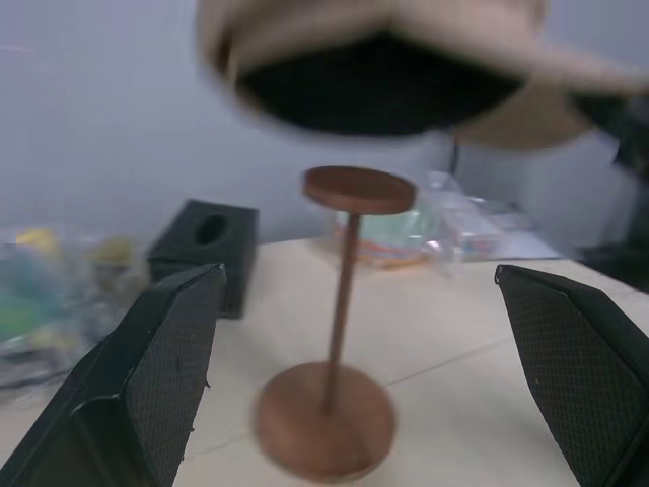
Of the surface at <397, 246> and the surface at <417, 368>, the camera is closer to the surface at <417, 368>.
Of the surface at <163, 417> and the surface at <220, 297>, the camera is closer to the surface at <163, 417>.
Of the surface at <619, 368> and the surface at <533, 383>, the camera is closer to the surface at <619, 368>.
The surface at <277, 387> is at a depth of 0.430 m.
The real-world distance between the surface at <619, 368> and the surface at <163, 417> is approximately 0.075 m.
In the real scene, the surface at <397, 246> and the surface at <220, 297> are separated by 0.602 m, point to point.
